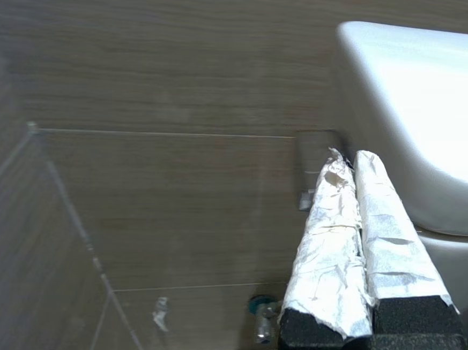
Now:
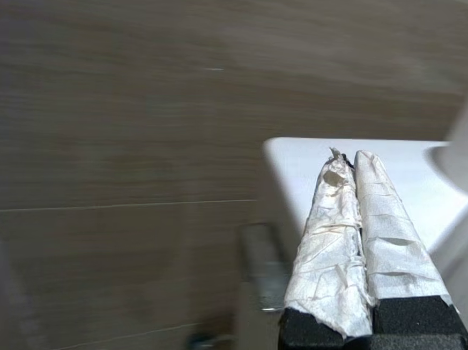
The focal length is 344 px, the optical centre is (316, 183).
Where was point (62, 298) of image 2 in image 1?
[124, 238]
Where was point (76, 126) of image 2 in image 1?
[118, 25]
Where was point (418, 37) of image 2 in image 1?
out of view
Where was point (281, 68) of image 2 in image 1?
out of view
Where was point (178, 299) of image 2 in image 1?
[240, 253]
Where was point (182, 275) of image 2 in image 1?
[243, 225]
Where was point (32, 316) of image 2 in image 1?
[98, 253]
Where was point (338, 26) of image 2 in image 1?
out of view
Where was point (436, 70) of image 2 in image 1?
out of view
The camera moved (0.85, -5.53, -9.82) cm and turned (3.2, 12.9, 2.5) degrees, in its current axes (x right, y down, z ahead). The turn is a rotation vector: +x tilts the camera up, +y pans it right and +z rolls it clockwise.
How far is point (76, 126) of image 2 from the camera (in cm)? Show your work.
Same point in image 1: (118, 25)
Lens distortion: small
Without the rotation = (118, 25) rotated by (-3.2, -12.9, -2.5) degrees = (-3, 34)
Parallax in y = 34 − 126 = -92 px
Pixels from centre = 34 − 183 = -149 px
Depth = (focal length × move down − pixels from centre × move ahead) ÷ parallax = (344 × (-5.53) − (-149) × (-9.82)) ÷ (-92) = (-1902.32 − 1463.18) ÷ (-92) = -3365.5 ÷ (-92) = 36.6 cm
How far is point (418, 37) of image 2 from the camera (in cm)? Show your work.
Same point in image 1: out of view, so can't triangulate
Estimated depth ≈ 43.4 cm
